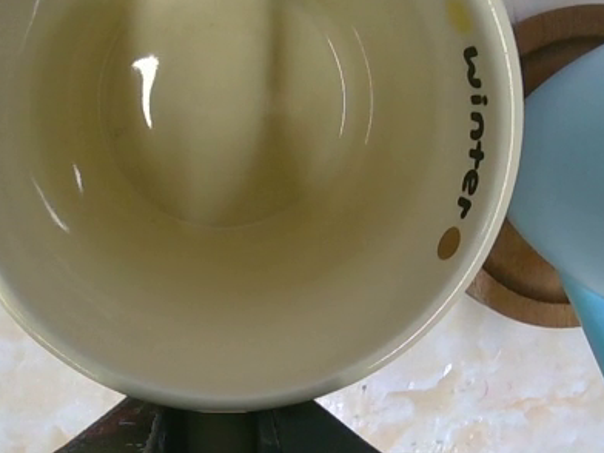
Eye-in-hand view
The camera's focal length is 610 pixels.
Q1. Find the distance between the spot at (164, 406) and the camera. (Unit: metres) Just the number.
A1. 0.094

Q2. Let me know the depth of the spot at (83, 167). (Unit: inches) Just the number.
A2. 5.0

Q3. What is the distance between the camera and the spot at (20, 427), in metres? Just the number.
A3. 0.204

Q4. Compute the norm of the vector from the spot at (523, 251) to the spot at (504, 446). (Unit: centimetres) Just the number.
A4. 7.9

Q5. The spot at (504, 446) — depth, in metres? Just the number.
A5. 0.237

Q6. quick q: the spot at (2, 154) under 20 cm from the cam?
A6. Yes

